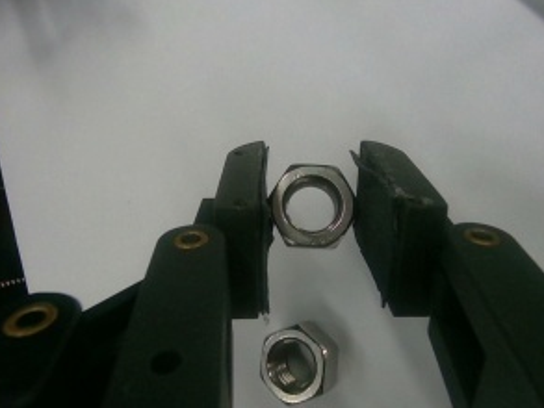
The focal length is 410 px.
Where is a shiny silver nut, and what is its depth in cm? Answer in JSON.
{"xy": [299, 366], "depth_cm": 12.1}
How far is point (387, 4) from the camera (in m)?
0.141
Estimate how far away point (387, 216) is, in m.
0.080
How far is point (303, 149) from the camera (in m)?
0.141
